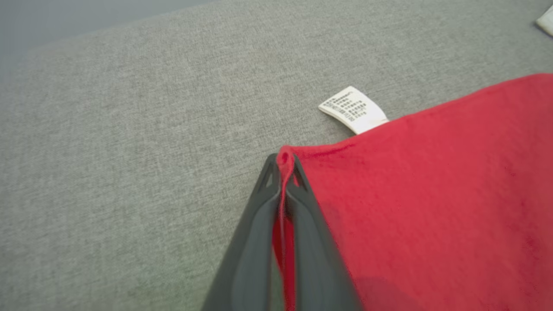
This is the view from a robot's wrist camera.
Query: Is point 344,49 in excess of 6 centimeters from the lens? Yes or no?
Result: Yes
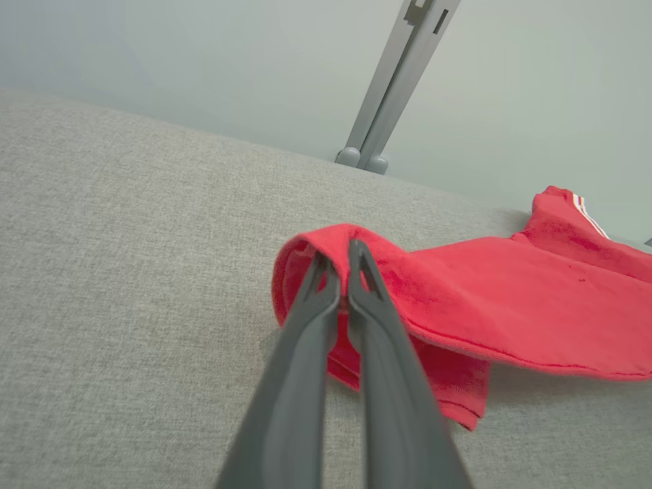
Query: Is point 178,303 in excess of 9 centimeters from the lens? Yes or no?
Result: Yes
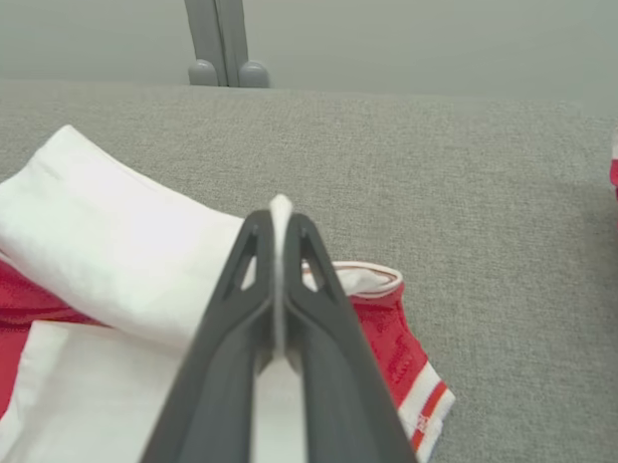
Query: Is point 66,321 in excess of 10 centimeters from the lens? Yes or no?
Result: Yes
